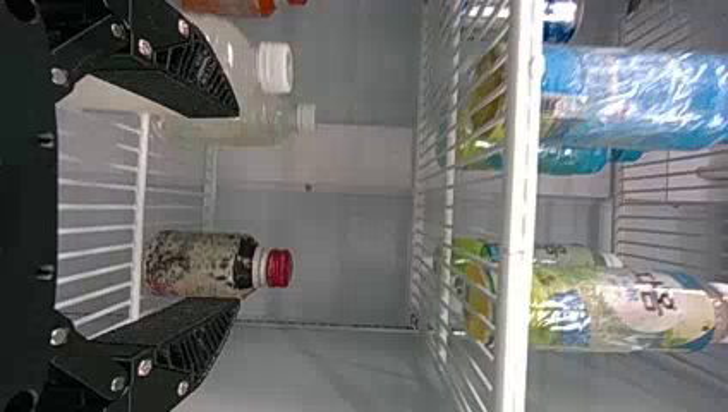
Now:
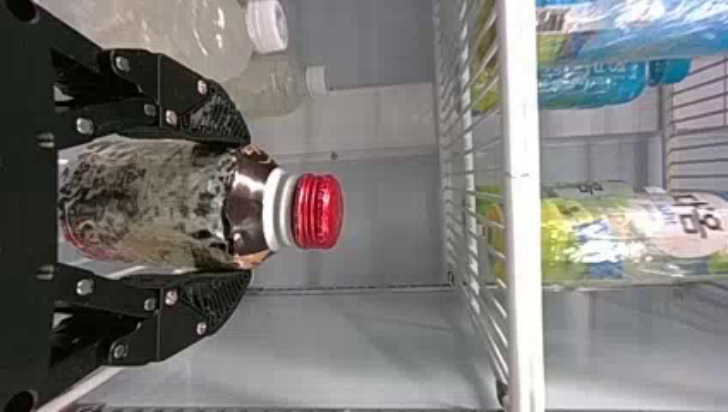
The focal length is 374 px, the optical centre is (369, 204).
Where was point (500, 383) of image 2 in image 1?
out of view
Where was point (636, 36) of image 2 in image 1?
[612, 129]
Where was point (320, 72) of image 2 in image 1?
[311, 109]
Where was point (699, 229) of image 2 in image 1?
[657, 307]
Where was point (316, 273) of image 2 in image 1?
[276, 304]
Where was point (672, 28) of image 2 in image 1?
[642, 127]
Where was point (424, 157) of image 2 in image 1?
[396, 197]
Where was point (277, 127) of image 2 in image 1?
[253, 152]
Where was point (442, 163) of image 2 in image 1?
[415, 207]
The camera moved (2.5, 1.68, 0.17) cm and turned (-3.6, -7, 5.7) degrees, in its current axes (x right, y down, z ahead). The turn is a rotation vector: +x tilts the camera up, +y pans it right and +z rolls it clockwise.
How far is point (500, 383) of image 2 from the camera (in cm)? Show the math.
In image 1: out of view, so can't triangulate
Depth by eye ≈ 22.0 cm
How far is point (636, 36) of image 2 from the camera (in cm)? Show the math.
In image 1: (612, 129)
Lens distortion: small
Without the rotation = (612, 129) rotated by (3.6, 7, -5.7) degrees = (677, 67)
Parallax in x = 677 − 636 = 41 px
Pixels from centre = 677 − 369 = 308 px
Depth = (focal length × move right − pixels from centre × move ahead) ÷ parallax = (374 × 2.5 − 308 × 0.17) ÷ 41 = (935 − 52.36) ÷ 41 = 882.64 ÷ 41 = 21.5 cm
